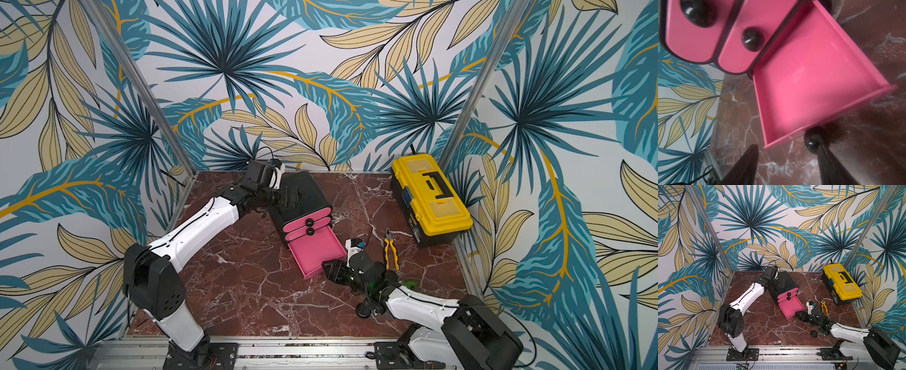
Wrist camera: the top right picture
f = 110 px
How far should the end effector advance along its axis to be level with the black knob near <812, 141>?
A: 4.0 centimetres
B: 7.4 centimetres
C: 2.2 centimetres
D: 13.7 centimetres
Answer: C
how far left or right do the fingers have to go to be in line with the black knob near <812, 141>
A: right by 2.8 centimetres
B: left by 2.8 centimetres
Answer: A
